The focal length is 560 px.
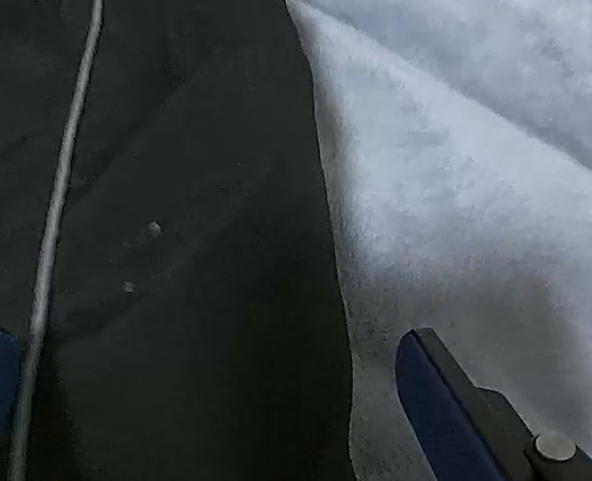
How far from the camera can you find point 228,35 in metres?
0.140

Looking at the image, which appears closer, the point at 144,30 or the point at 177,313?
the point at 177,313

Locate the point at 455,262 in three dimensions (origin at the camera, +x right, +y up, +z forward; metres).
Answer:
(0.054, -0.008, 0.184)

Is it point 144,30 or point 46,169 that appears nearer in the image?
point 46,169

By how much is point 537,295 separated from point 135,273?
0.130 metres

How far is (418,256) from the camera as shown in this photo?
0.186 meters

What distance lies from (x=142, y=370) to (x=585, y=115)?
0.192 meters

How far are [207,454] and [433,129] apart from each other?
15.4cm

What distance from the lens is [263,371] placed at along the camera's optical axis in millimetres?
108

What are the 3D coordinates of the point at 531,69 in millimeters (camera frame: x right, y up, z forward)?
(101, 68, 215)

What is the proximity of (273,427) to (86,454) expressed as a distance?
0.120 ft

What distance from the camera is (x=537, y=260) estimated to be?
0.180m

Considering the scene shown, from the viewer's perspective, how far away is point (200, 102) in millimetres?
130

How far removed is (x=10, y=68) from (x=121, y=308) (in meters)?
0.088

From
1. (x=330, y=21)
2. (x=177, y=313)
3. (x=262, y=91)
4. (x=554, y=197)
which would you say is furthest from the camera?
(x=330, y=21)

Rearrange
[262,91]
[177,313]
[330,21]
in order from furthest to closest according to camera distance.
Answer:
1. [330,21]
2. [262,91]
3. [177,313]

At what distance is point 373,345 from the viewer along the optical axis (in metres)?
0.174

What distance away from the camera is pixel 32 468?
0.096m

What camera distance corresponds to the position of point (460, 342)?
0.171 m

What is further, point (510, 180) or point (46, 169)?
point (510, 180)

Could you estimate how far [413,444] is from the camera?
6.24 inches

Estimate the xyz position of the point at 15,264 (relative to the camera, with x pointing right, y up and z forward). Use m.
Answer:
(-0.062, -0.006, 0.113)
